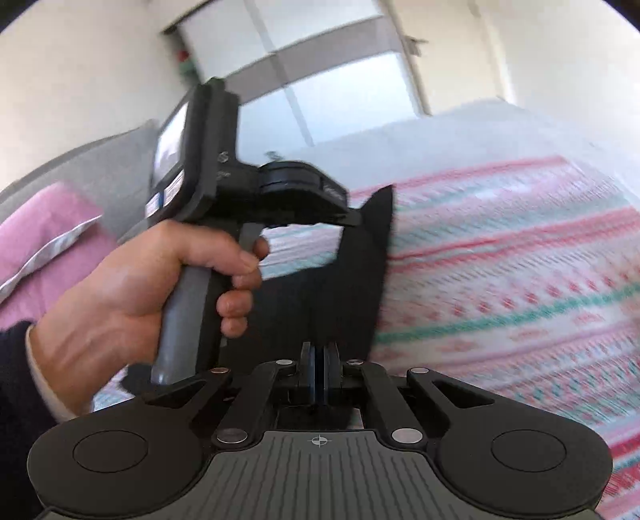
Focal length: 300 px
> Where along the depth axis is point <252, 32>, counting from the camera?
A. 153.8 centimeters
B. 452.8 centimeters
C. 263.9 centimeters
A
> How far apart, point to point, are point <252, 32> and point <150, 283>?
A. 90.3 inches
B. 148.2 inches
A
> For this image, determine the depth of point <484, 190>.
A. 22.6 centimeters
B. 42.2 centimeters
B
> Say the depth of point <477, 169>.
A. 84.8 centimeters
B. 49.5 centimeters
B
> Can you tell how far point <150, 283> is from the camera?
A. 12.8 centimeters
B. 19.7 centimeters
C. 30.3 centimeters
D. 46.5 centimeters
A
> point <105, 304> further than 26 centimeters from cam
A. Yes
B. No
B
